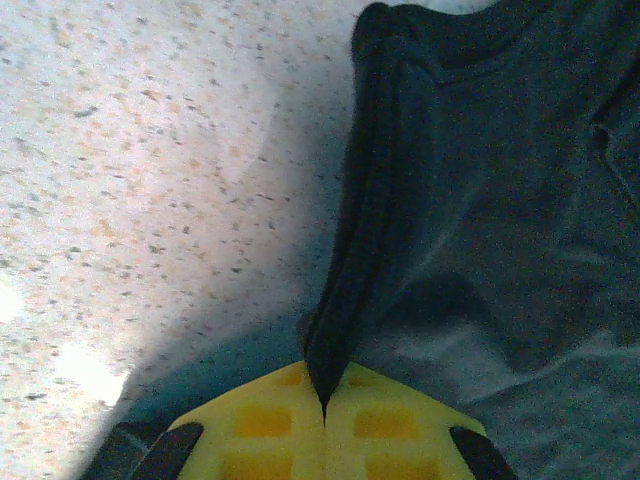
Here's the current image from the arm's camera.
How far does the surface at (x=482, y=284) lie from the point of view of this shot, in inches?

Looks like 8.5 in.

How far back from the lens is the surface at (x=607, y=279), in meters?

Roughly 0.246 m.

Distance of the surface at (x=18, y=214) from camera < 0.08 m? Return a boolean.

false

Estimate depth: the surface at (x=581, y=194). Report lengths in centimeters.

It's roughly 22.8 cm from the lens.

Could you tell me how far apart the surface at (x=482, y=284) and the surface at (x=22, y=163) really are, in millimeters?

About 221 mm, straight-line.

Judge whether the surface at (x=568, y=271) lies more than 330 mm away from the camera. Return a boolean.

false

